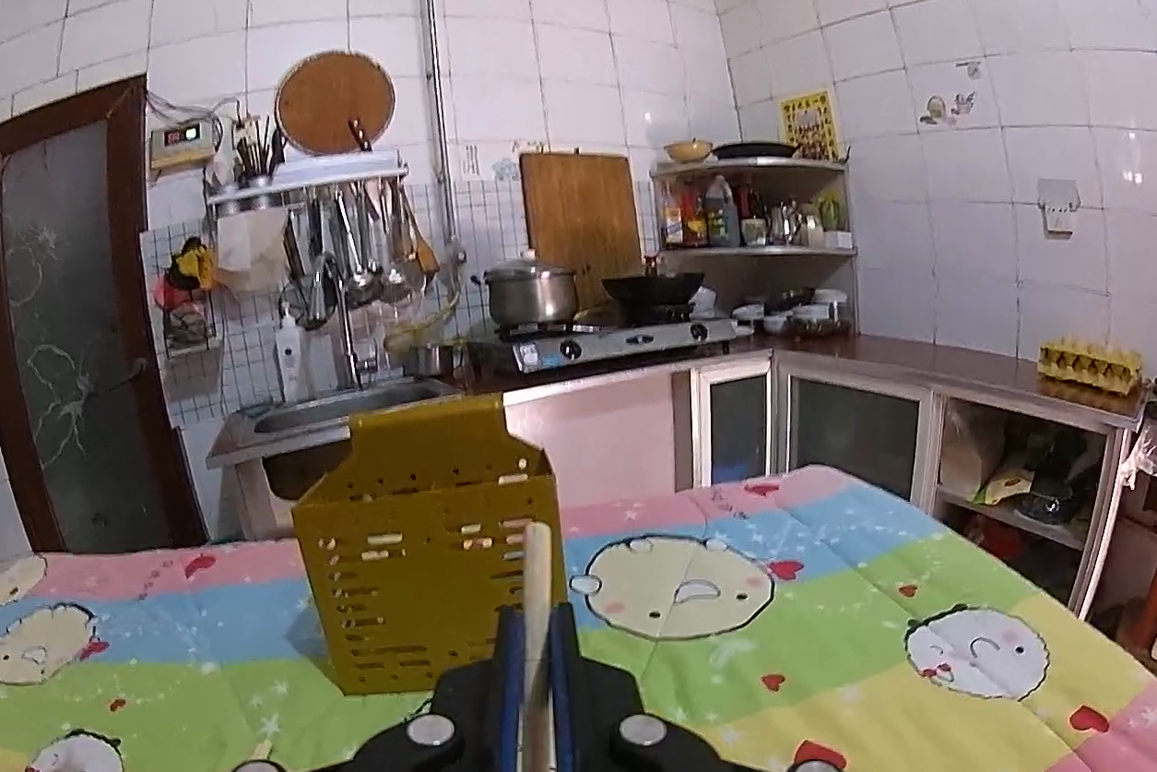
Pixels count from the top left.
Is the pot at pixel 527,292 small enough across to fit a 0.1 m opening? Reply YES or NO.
NO
